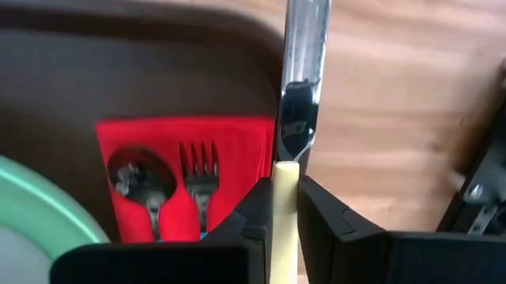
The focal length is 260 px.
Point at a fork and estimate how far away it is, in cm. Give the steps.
Pixel: (201, 177)
Edge pixels: (187, 190), (218, 186)
Size in pixels = √((218 − 187)² + (190 − 186)²) = 31 px
True size ≈ 2.2 cm
Distance from the camera = focal length × true size ÷ size in pixels = 260 × 2.2 ÷ 31 = 18.5 cm
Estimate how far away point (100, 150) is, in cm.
17.6
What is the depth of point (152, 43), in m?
0.152
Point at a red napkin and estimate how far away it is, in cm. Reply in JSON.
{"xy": [241, 135], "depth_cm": 17.9}
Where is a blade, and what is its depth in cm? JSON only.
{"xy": [306, 31], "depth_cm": 9.2}
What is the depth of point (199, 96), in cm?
17.3
